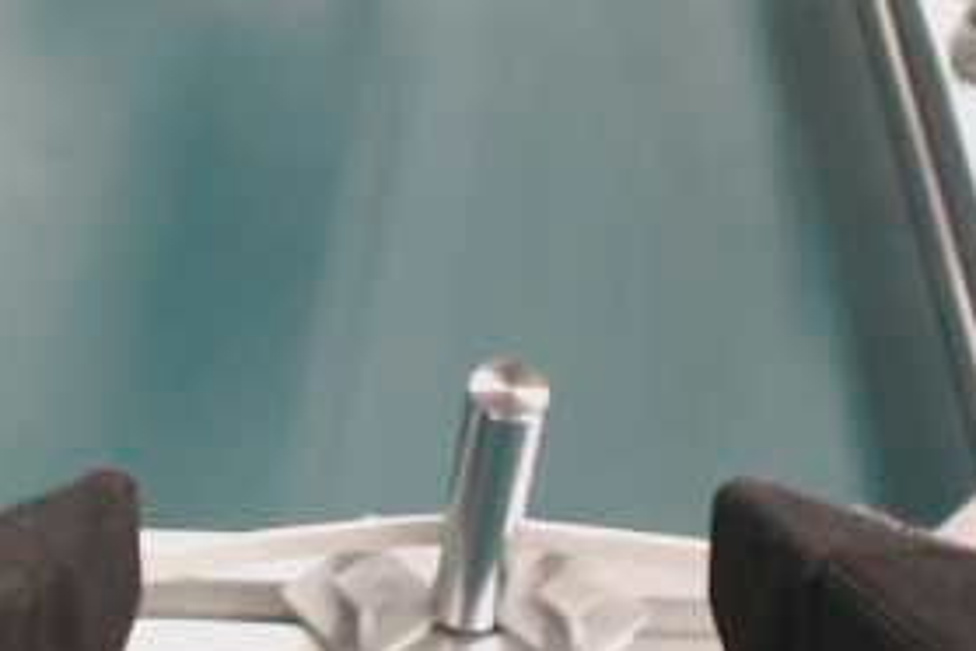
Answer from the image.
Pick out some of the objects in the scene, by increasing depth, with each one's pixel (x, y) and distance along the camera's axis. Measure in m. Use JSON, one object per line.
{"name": "metal cylindrical peg", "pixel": [494, 460], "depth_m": 0.329}
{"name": "white cable", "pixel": [267, 547], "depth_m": 0.369}
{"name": "white cable", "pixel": [631, 547], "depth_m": 0.373}

